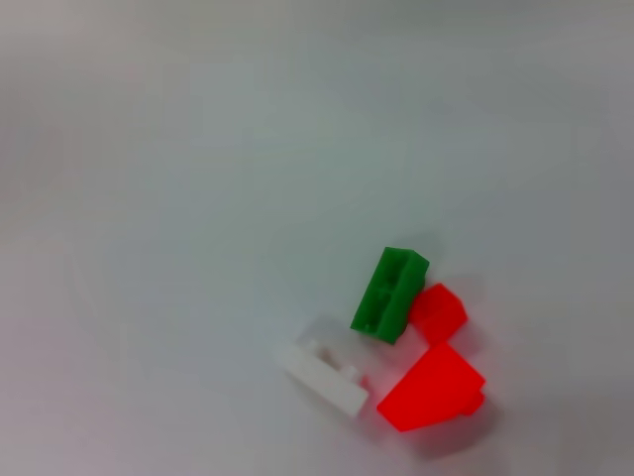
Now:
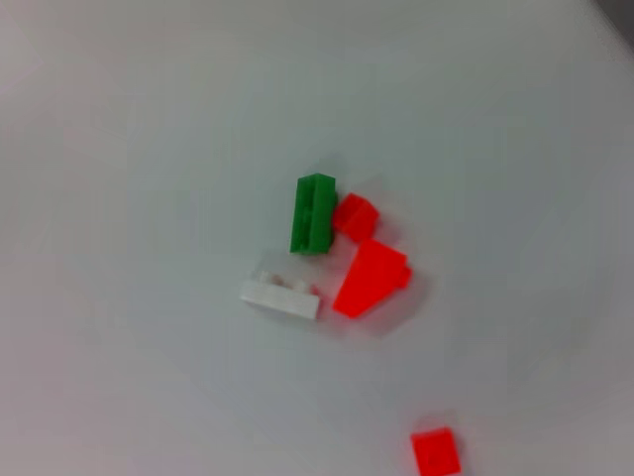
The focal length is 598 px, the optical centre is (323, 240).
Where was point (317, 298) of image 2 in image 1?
[365, 394]
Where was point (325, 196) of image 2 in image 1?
[413, 279]
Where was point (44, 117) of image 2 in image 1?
[132, 92]
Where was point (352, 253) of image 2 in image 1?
[419, 352]
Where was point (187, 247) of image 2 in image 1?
[238, 283]
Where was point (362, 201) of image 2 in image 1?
[452, 298]
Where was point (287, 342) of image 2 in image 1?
[314, 431]
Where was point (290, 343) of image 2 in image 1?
[317, 433]
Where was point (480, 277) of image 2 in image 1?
[561, 431]
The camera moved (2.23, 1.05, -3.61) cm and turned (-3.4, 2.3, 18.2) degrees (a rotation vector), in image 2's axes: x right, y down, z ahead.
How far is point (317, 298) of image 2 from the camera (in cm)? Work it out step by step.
Same point in image 1: (365, 394)
Lens distortion: small
With the camera's turn undone = (365, 394) rotated by (3.4, -2.3, -18.2) degrees = (381, 340)
Disparity in x = 381 - 317 = 64 px
Pixels from centre = 381 - 323 = 58 px
Depth = (focal length * move right - pixels from centre * move ahead) / disparity = (598 * 2.23 - 58 * (-3.61)) / 64 = (1333.54 - (-209.38)) / 64 = 1542.92 / 64 = 24.1 cm
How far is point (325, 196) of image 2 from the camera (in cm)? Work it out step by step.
Same point in image 1: (413, 279)
Lens distortion: small
With the camera's turn undone = (413, 279) rotated by (3.4, -2.3, -18.2) degrees = (391, 218)
Disparity in x = 391 - 325 = 66 px
Pixels from centre = 391 - 323 = 68 px
Depth = (focal length * move right - pixels from centre * move ahead) / disparity = (598 * 2.23 - 68 * (-3.61)) / 66 = (1333.54 - (-245.48)) / 66 = 1579.02 / 66 = 23.9 cm
